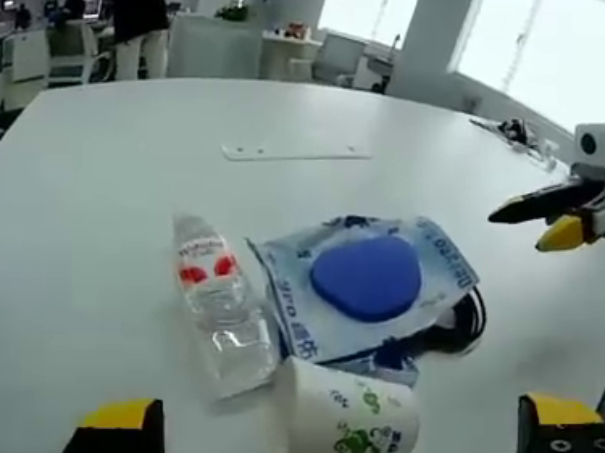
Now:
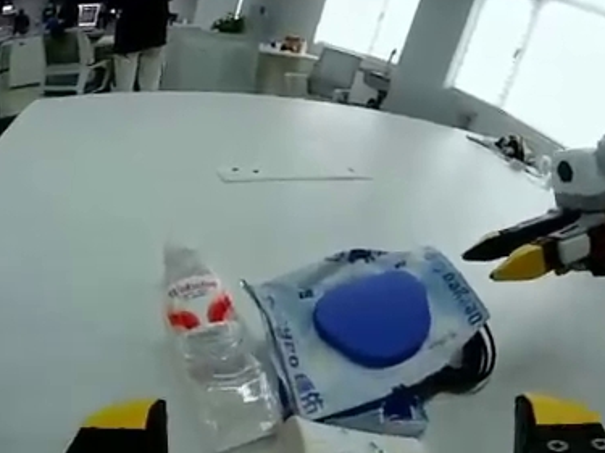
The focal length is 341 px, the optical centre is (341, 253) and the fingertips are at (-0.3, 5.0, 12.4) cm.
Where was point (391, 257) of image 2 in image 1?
[384, 223]
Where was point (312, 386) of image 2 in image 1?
[307, 334]
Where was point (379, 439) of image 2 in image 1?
[369, 381]
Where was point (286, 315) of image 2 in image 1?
[285, 271]
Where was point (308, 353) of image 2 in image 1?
[305, 305]
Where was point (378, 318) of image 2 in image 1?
[371, 277]
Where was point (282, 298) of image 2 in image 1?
[282, 256]
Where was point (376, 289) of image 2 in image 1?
[370, 252]
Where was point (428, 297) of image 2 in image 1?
[419, 260]
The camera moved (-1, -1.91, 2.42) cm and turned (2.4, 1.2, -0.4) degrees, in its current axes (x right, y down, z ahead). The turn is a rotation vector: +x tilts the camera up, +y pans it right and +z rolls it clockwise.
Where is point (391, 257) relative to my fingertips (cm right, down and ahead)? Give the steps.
In image 1: (384, 223)
Lens distortion: small
Corrected for the turn = (384, 223) rotated by (-2.4, -1.2, 0.4) degrees = (377, 238)
Shift in y = 238 - 257 = -19 px
Pixels from centre = 238 - 253 = -15 px
Depth = (focal length · move down - pixels from centre · move ahead) / shift = (341 · (-1.91) - (-15) · 2.42) / (-19) = (-651.31 - (-36.3)) / (-19) = -615.01 / (-19) = 32.4 cm
Right of the camera = (x - centre x) · depth / focal length = (391 - 341) · 32.4 / 341 = 4.8 cm
Down from the camera = (y - centre y) · depth / focal length = (257 - 253) · 32.4 / 341 = 0.4 cm
From the fingertips = (right, down, depth) - fingertips = (4.8, 0.4, 32.4) - (-0.3, 5.0, 12.4) = (5.1, -4.6, 20.0) cm
Between the fingers? no
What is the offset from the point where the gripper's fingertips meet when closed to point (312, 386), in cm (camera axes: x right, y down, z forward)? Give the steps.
In image 1: (307, 334)
Lens distortion: too large to triangulate
Estimated depth ≈ 21.1 cm
Right of the camera ≈ -1.9 cm
Down from the camera ≈ 8.7 cm
From the fingertips = (right, down, depth) - fingertips = (-1.9, 8.7, 21.1) - (-0.3, 5.0, 12.4) = (-1.6, 3.7, 8.7) cm
Between the fingers? no
